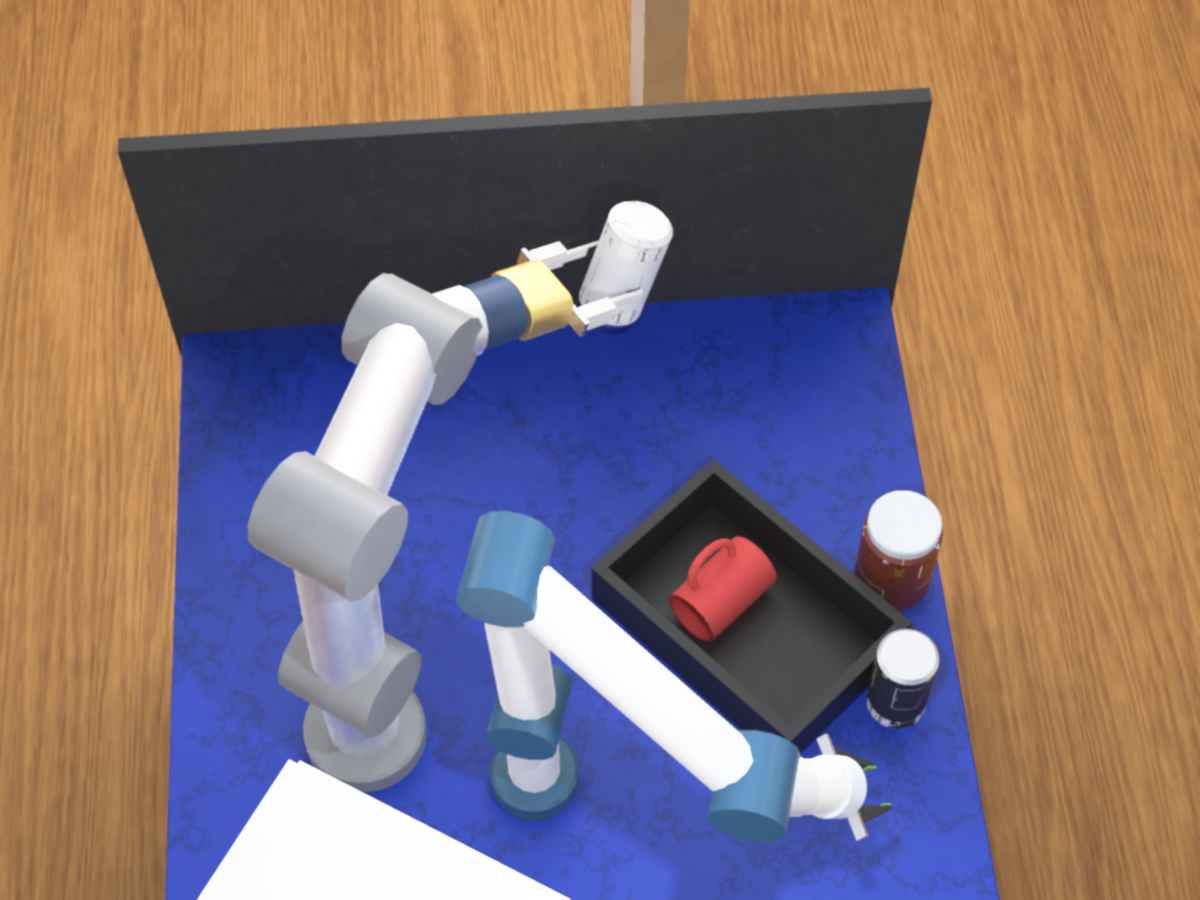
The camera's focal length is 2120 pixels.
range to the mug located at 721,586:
236 centimeters
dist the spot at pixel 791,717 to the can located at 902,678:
16 centimeters
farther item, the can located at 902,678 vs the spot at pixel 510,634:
the can located at 902,678
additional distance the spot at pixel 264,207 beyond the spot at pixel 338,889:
72 centimeters
